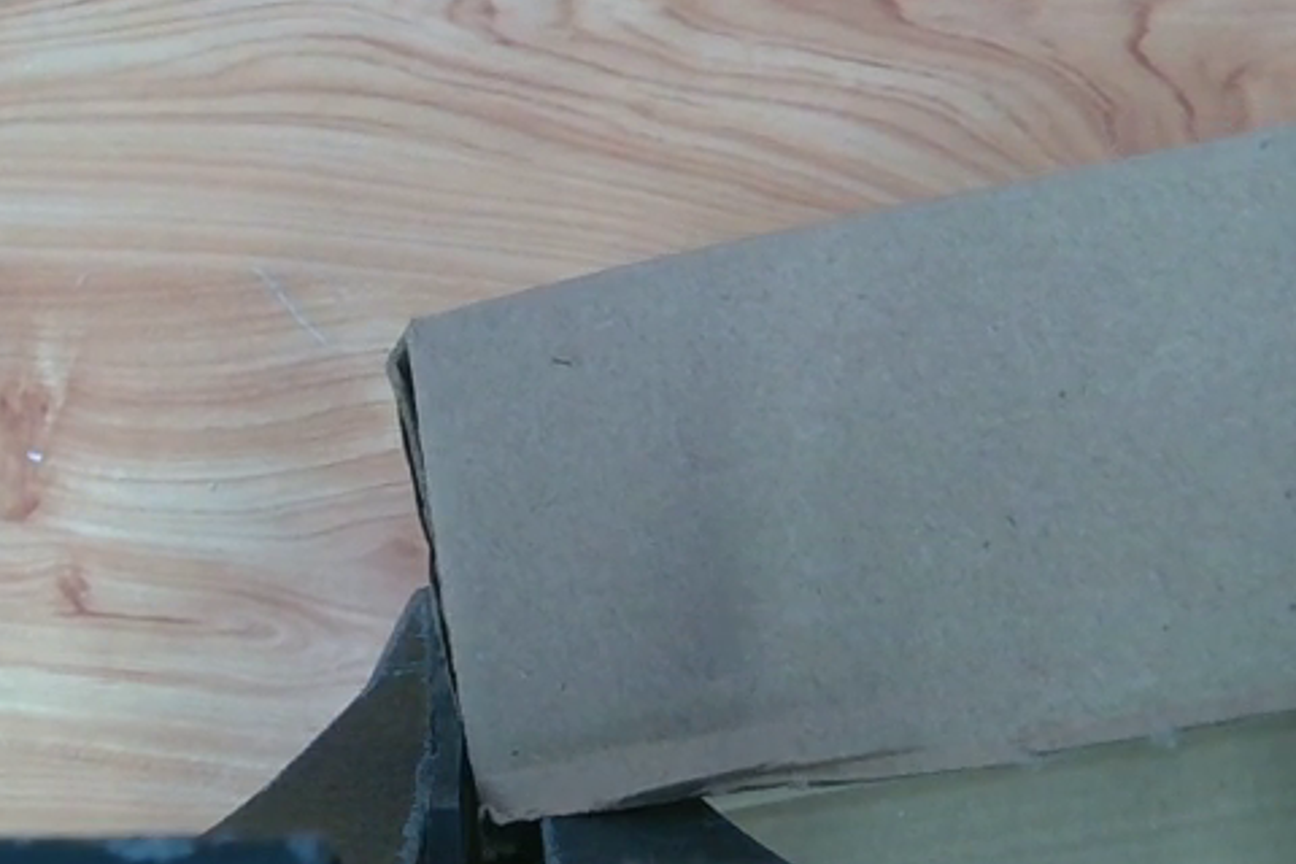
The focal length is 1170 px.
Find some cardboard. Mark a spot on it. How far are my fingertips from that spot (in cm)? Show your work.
Where the fingertips would meet: at (484, 619), depth ≈ 14.9 cm
Cardboard: at (1116, 452), depth ≈ 9.7 cm
Ahead = object depth − fingertip depth = 9.7 − 14.9 = -5.2 cm
Right of the fingertips ≈ 5.3 cm
Down from the fingertips ≈ -2.0 cm
Total distance = √(ahead² + right² + down²) = √((-5.2)² + 5.3² + (-2.0)²) = 7.7 cm
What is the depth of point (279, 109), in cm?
21.6
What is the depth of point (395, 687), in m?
0.110
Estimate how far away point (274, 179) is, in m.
0.214
